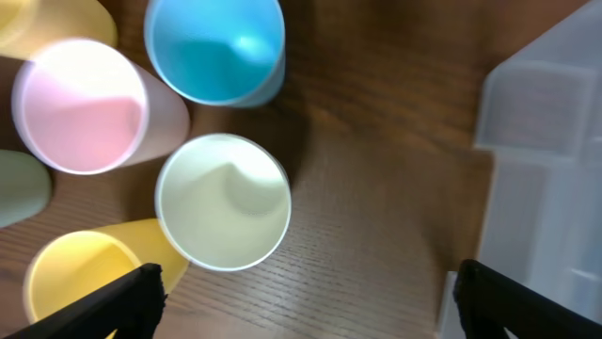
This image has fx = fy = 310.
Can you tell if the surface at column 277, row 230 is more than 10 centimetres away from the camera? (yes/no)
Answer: yes
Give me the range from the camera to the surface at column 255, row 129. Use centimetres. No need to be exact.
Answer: roughly 25 centimetres
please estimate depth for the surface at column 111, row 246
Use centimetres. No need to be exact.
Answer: roughly 24 centimetres
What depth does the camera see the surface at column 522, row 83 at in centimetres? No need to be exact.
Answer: roughly 24 centimetres
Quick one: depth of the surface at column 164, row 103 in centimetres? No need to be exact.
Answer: roughly 19 centimetres
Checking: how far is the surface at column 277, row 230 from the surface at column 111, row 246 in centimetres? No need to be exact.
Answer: roughly 14 centimetres
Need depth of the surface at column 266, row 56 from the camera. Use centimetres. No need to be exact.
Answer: roughly 25 centimetres
